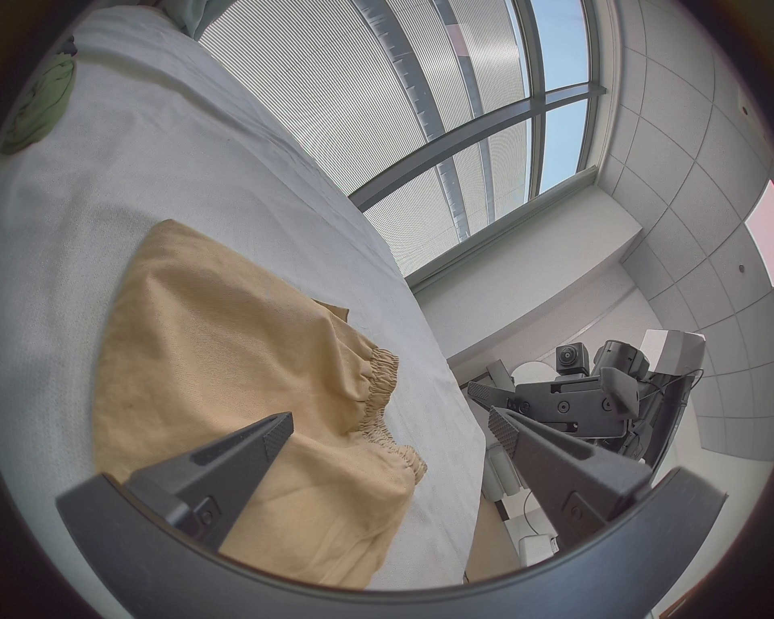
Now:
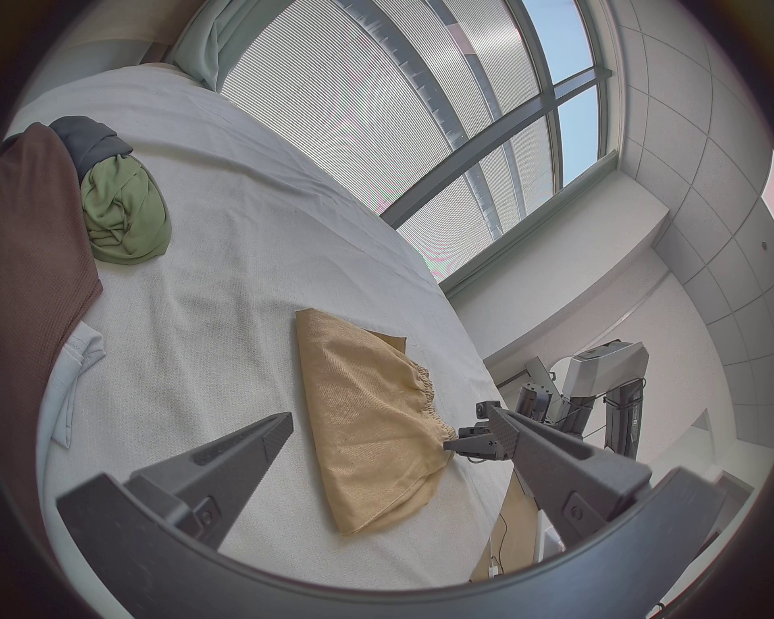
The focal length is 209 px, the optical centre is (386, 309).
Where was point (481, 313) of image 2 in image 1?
[444, 312]
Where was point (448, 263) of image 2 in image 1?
[410, 259]
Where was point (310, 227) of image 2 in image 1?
[242, 160]
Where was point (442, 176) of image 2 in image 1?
[417, 162]
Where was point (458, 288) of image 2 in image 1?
[418, 287]
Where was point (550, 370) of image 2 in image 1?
[511, 374]
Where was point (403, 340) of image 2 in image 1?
[344, 312]
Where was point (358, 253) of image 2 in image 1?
[304, 209]
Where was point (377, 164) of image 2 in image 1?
[349, 139]
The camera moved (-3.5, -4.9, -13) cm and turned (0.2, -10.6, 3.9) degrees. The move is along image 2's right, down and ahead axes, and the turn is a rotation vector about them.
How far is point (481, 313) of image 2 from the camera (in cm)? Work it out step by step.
Match in image 1: (444, 312)
Lens distortion: small
Without the rotation = (444, 312) rotated by (-0.2, 10.6, -3.9) degrees = (489, 307)
Parallax in x = 489 - 481 = 8 px, too small to triangulate
Depth by eye ≈ 197.2 cm
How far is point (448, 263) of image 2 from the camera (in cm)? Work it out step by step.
Match in image 1: (410, 259)
Lens distortion: small
Without the rotation = (410, 259) rotated by (-0.2, 10.6, -3.9) degrees = (447, 255)
Parallax in y = 255 - 263 = -8 px, too small to triangulate
Depth by eye ≈ 195.2 cm
